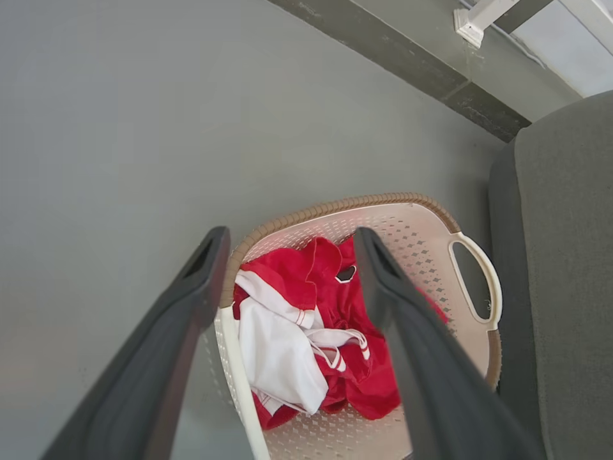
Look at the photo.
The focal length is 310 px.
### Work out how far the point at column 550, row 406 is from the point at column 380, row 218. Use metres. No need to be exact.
0.31

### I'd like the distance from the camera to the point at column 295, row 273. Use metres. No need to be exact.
0.34

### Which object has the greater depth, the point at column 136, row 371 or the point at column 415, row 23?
point at column 415, row 23

